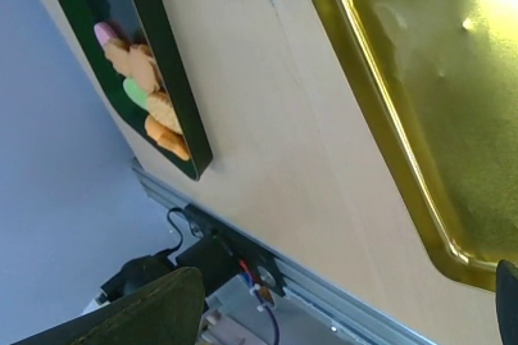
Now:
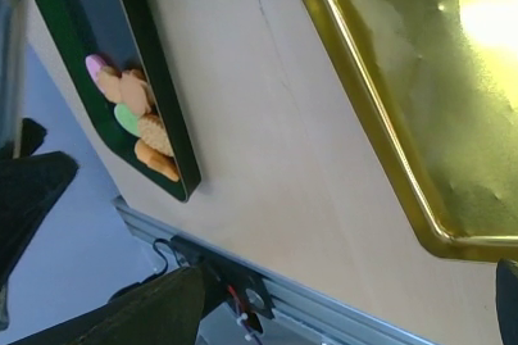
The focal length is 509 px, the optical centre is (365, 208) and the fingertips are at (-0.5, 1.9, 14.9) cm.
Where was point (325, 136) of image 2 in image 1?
[336, 136]
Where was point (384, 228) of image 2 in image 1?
[396, 235]
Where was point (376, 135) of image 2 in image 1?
[389, 147]
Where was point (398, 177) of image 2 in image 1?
[411, 192]
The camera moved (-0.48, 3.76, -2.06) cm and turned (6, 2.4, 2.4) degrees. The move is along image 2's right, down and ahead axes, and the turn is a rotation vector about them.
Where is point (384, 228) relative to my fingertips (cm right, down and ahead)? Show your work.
Same point in image 1: (396, 235)
Lens distortion: small
Without the rotation = (396, 235) rotated by (-6, -2.4, -2.4) degrees = (377, 288)
Shift in y = 288 - 228 = 60 px
Pixels from centre = 288 - 208 = 80 px
Depth = (focal length · move down - pixels from centre · move ahead) / shift = (509 · 3.76 - 80 · (-2.06)) / 60 = (1913.84 - (-164.8)) / 60 = 2078.64 / 60 = 34.6 cm
Right of the camera = (x - centre x) · depth / focal length = (384 - 365) · 34.6 / 509 = 1.3 cm
Down from the camera = (y - centre y) · depth / focal length = (228 - 208) · 34.6 / 509 = 1.4 cm
From the fingertips = (right, down, depth) - fingertips = (1.3, 1.4, 34.6) - (-0.5, 1.9, 14.9) = (1.8, -0.5, 19.7) cm
Between the fingers? no
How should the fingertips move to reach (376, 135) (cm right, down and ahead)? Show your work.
Same point in image 1: (389, 147)
Lens distortion: small
Without the rotation = (389, 147) rotated by (-6, -2.4, -2.4) degrees = (366, 200)
Shift in y = 200 - 135 = 65 px
Pixels from centre = 200 - 208 = -8 px
Depth = (focal length · move down - pixels from centre · move ahead) / shift = (509 · 3.76 - (-8) · (-2.06)) / 65 = (1913.84 - 16.48) / 65 = 1897.36 / 65 = 29.2 cm
Right of the camera = (x - centre x) · depth / focal length = (376 - 365) · 29.2 / 509 = 0.6 cm
Down from the camera = (y - centre y) · depth / focal length = (135 - 208) · 29.2 / 509 = -4.2 cm
From the fingertips = (right, down, depth) - fingertips = (0.6, -4.2, 29.2) - (-0.5, 1.9, 14.9) = (1.1, -6.1, 14.3) cm
Between the fingers? no
